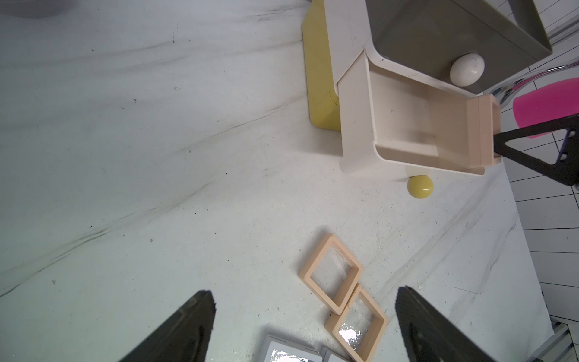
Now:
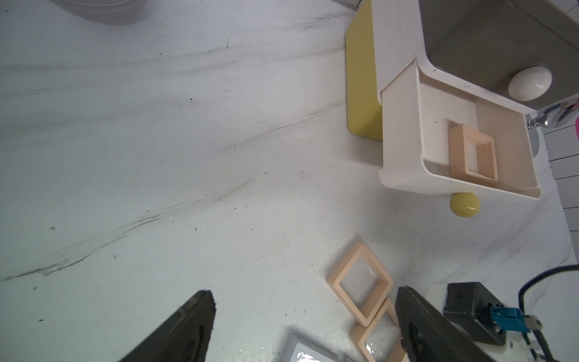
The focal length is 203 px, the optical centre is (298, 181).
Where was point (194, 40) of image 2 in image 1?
[134, 34]
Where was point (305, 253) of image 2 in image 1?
[275, 251]
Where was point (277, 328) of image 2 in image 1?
[250, 330]
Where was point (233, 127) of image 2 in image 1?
[187, 127]
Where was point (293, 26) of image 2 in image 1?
[247, 18]
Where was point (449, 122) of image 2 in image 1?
[403, 110]
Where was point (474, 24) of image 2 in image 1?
[411, 13]
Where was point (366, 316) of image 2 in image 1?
[339, 304]
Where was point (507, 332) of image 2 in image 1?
moved
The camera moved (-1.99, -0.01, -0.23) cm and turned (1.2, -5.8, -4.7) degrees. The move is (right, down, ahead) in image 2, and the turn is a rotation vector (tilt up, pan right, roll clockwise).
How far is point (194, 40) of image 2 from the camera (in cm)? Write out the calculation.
Match in image 1: (134, 34)
Lens distortion: small, but non-square pixels can throw off triangulation
Estimated depth ≈ 26.5 cm
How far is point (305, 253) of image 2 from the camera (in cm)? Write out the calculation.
Match in image 1: (275, 251)
Lens distortion: small
Without the rotation = (275, 251) rotated by (-1.2, 5.8, 4.7) degrees = (290, 254)
Shift in x = 290 - 305 = -15 px
Pixels from centre = 290 - 298 = -8 px
Depth = (focal length × move right - pixels from centre × move ahead) / shift = (203 × (-1.99) - (-8) × (-0.23)) / (-15) = (-403.97 - 1.84) / (-15) = -405.81 / (-15) = 27.1 cm
